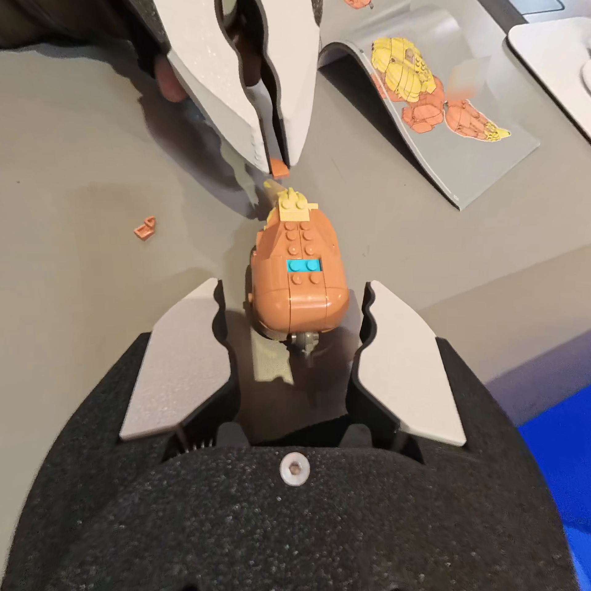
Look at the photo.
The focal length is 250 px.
<question>how far away is the spot at (164, 372) from the camera in this shot
Answer in cm. Digits only.</question>
<answer>7.3</answer>
<question>Which one's further back, the brown Lego model at pixel (300, 284) or the spot at (146, 97)?</question>
<answer>spot at (146, 97)</answer>
<question>Which is closer: the grey table at pixel (80, 128), the open instruction booklet at pixel (447, 121)?</question>
<answer>grey table</answer>
<question>How far off is the spot at (352, 233) from whoever took this picture? Answer in cm. Digits only.</question>
<answer>17.9</answer>
<question>At what distance from the camera does the spot at (98, 138) appear? Answer in cm. Digits only.</question>
<answer>17.2</answer>
